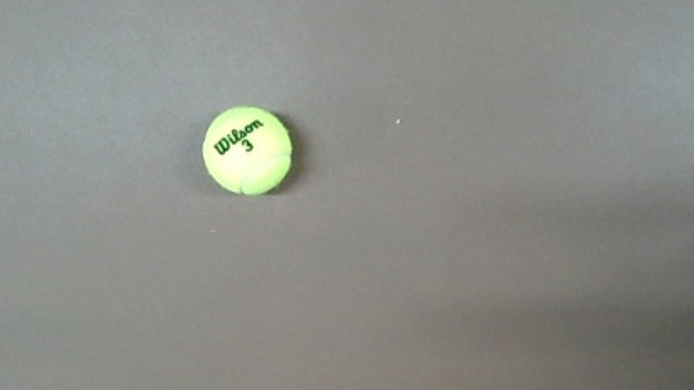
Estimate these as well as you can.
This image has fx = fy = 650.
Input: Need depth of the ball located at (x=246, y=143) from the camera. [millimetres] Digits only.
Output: 490
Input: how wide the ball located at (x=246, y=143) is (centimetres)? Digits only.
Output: 6.7
